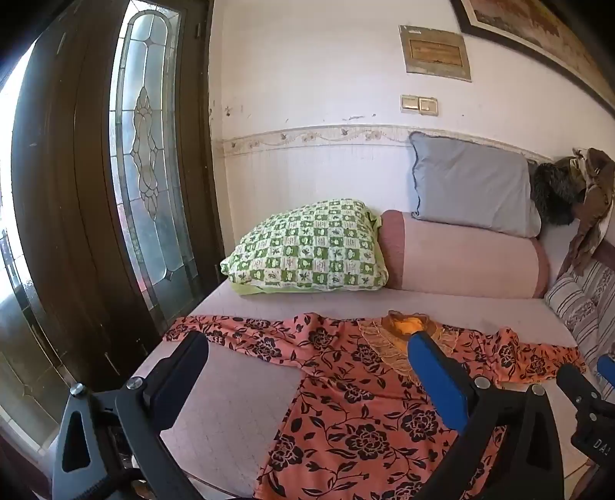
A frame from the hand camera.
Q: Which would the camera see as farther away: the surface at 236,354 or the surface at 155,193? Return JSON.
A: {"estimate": "surface at 155,193"}
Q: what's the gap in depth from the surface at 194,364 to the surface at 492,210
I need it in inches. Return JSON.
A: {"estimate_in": 27.6}
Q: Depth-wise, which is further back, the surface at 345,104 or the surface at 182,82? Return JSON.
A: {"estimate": "surface at 345,104"}
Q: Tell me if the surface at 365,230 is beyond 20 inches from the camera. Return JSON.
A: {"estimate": true}
